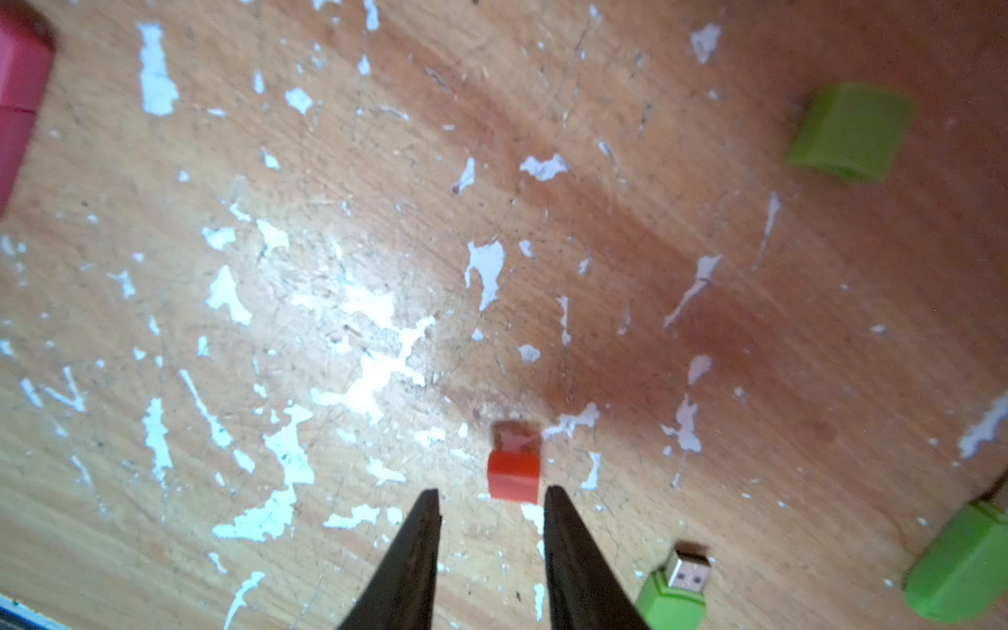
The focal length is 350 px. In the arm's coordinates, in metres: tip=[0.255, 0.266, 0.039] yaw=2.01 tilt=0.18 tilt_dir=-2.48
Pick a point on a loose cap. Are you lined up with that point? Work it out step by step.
Loose cap: pixel (512, 469)
Going straight down, the gripper lands at: (497, 465)
Gap right in the picture ≈ 0.005 m
Gap up in the picture ≈ -0.001 m
Picture right, in the arm's axes = (cos(yaw), sin(yaw)) = (cos(2.01), sin(2.01)) = (-0.425, 0.905)
Picture up, in the arm's axes = (-sin(yaw), cos(yaw)) = (-0.905, -0.425)
Move = gap right * picture right + gap up * picture up = 0.005 * (-0.425, 0.905) + (-0.001) * (-0.905, -0.425) = (-0.001, 0.005) m
Goal = tip + move = (0.255, 0.266) + (-0.001, 0.005) = (0.254, 0.271) m
Length of the move = sqrt((-0.001)^2 + 0.005^2) = 0.005 m
Lined up (within 0.02 m)? 0.005 < 0.02, so yes
